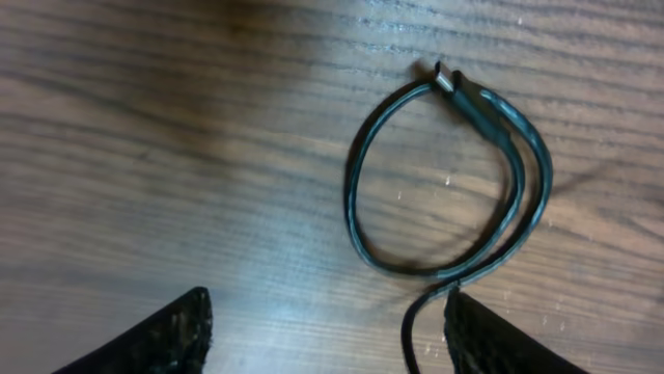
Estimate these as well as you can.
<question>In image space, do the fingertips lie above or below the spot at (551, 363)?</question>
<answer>Above</answer>
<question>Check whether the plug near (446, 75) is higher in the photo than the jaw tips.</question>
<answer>Yes</answer>
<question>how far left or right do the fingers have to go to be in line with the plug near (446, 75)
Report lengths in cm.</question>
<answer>Right: 3.9 cm</answer>
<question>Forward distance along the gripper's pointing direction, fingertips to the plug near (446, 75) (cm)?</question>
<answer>4.7 cm</answer>
